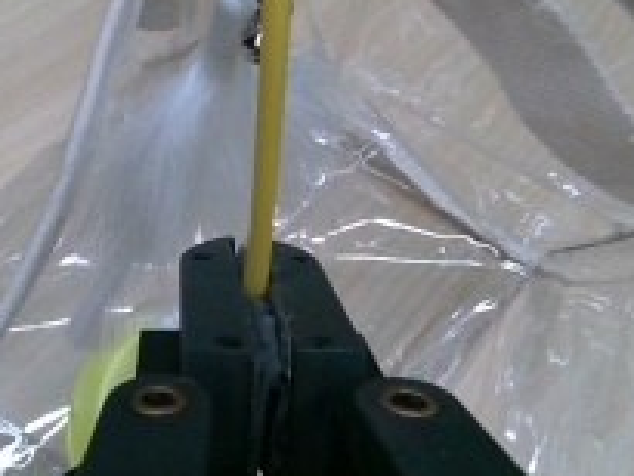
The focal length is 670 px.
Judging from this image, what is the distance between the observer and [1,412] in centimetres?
25.1

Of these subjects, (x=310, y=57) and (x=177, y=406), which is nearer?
(x=177, y=406)

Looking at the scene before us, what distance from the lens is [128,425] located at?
2.64 inches

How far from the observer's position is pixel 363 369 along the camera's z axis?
86 millimetres

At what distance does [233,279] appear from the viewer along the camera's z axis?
0.359 ft

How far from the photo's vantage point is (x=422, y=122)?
357 mm

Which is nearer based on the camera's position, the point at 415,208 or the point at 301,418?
the point at 301,418

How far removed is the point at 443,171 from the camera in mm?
346

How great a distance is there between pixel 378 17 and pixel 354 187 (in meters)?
0.114

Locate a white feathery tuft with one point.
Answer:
[196,103]

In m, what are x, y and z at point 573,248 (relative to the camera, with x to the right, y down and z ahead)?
(0.119, 0.006, 0.348)

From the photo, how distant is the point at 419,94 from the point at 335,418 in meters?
0.303

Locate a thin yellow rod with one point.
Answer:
(273,91)

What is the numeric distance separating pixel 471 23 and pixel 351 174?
14.5cm

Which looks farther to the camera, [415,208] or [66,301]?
[415,208]

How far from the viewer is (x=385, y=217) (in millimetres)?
335

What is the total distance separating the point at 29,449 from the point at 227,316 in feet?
0.654

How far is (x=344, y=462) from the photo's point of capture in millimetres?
82

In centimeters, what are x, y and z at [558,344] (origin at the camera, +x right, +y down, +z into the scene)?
(10.5, 4.8, 32.3)
